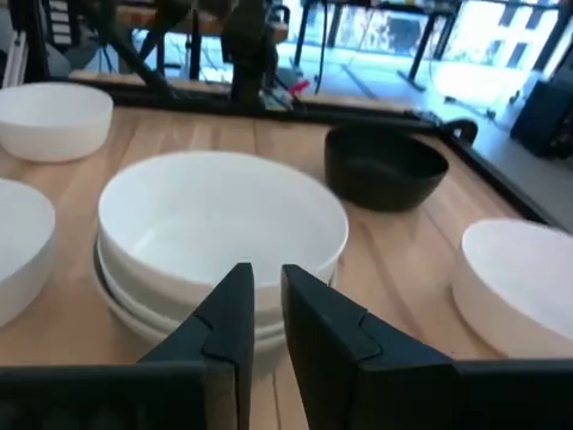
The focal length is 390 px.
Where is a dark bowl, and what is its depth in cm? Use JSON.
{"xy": [410, 169], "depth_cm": 55.0}
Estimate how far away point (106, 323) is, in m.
0.300
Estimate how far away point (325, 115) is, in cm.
70.4
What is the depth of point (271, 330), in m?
0.215
